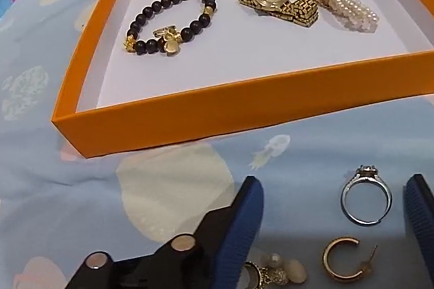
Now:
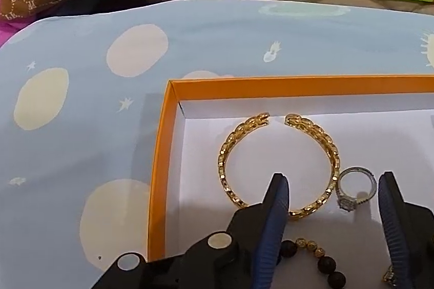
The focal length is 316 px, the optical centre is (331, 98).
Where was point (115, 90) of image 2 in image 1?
out of view
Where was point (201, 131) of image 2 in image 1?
out of view
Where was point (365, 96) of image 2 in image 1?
out of view
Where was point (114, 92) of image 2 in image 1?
out of view
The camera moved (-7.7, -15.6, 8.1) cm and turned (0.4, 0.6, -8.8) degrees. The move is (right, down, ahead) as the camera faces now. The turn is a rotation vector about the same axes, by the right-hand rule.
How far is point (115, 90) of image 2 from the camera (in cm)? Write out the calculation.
Match in image 1: out of view, so can't triangulate
Estimated depth: about 16.0 cm
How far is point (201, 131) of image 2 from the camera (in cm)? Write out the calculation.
Match in image 1: out of view, so can't triangulate
Estimated depth: about 15.5 cm
